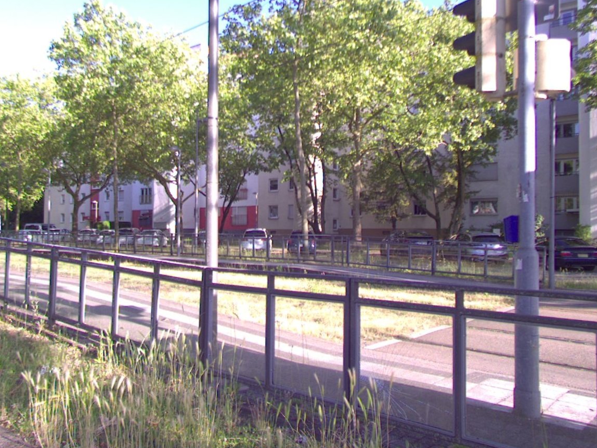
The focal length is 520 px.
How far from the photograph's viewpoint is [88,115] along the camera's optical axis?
29.5 m

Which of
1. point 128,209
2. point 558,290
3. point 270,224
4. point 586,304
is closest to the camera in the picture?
point 586,304

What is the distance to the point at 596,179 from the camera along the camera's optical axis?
1380 inches

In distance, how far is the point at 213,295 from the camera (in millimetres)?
10766

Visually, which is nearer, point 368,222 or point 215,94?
point 215,94

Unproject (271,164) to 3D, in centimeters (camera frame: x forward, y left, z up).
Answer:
(4666, 248, 525)

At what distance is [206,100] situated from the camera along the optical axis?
4483 millimetres

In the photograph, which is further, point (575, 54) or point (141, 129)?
point (141, 129)

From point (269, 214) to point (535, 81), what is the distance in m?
51.3

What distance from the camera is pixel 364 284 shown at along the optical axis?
1328 cm

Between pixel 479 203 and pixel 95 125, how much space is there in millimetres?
29919

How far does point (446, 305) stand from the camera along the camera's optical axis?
9.50 meters

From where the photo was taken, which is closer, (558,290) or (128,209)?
(558,290)

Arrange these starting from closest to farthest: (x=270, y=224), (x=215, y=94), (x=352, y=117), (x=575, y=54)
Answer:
(x=575, y=54), (x=215, y=94), (x=352, y=117), (x=270, y=224)

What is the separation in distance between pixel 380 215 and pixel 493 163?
976 cm

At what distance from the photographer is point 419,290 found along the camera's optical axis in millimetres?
12271

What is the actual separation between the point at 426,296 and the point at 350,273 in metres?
3.39

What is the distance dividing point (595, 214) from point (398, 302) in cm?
3075

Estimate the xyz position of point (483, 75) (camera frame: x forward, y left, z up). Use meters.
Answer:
(3.93, -1.36, 1.07)

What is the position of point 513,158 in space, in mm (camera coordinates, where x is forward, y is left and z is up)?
(41636, -16695, 4939)

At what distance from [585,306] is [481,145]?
2975 centimetres

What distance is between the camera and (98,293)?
8.57 m

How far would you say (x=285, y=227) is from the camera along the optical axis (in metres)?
53.5
